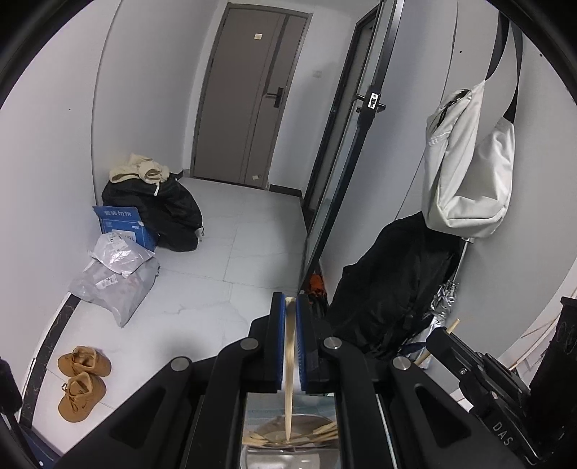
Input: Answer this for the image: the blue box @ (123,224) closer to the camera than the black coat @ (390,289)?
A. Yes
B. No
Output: B
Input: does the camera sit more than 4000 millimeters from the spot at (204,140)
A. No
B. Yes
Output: A
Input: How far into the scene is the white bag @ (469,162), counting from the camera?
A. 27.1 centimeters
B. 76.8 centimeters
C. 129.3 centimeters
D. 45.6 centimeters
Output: A
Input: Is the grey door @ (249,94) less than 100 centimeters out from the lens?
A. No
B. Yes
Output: A
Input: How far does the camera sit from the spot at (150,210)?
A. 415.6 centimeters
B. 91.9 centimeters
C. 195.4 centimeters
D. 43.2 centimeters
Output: B
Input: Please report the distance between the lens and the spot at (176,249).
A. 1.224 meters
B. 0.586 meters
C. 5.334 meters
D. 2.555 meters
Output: A
